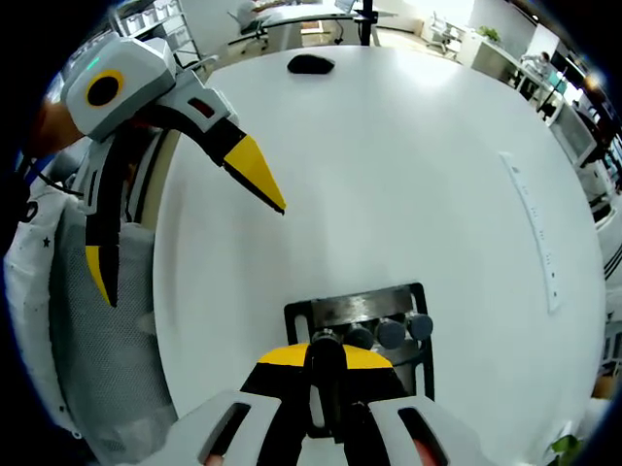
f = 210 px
**Question:** Looking at this photo, is the spot at pixel (x=188, y=291) or the dark rubber stopper @ (x=327, y=346) farther from where the picture was taken?
**Answer:** the spot at pixel (x=188, y=291)

**Question:** Looking at this photo, is the spot at pixel (x=247, y=369) or the spot at pixel (x=466, y=127) farther from where the picture was taken?
**Answer:** the spot at pixel (x=466, y=127)

**Question:** Looking at this photo, is the spot at pixel (x=357, y=126) or the spot at pixel (x=427, y=244) farther from where the picture was taken?
**Answer:** the spot at pixel (x=357, y=126)

**Question:** Distance of the dark rubber stopper @ (x=327, y=346) relative to the spot at pixel (x=427, y=244)? A rough figure will do.
**Answer:** 15 centimeters

**Question:** Could you tell me how far apart the spot at pixel (x=357, y=126) and the spot at pixel (x=264, y=267) really are? A rough figure will do.
**Answer:** 22 centimeters

**Question:** Checking: how far is the spot at pixel (x=399, y=274) from my camera right now? A rough figure will do.
**Answer:** 19 centimeters

**Question:** Distance from the spot at pixel (x=247, y=369) to the spot at pixel (x=399, y=274)? A rough figure will do.
**Answer:** 18 centimeters

**Question:** Tell me the distance from the viewpoint to the spot at pixel (x=264, y=267). A rough figure will do.
**Answer:** 20 centimeters

